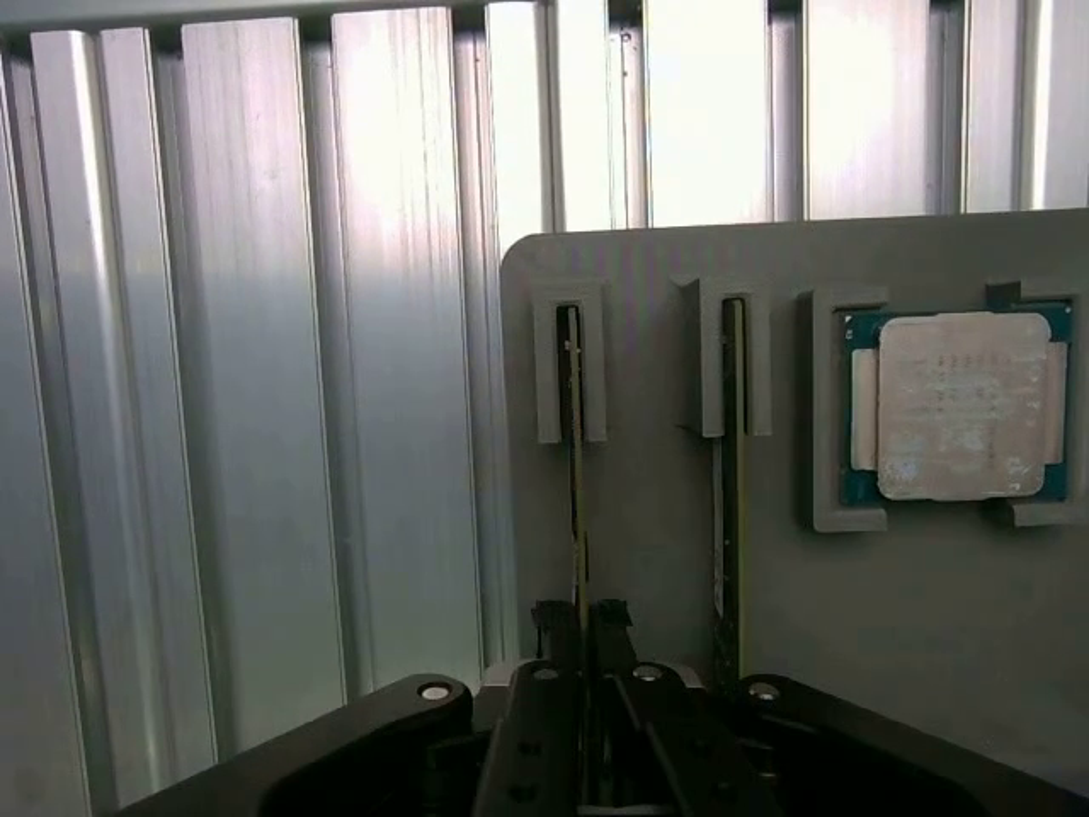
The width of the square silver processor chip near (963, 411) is 0.038 m.
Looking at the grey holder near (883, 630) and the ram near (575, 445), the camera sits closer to the ram.
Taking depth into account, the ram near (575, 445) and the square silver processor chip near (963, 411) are 0.090 m apart.
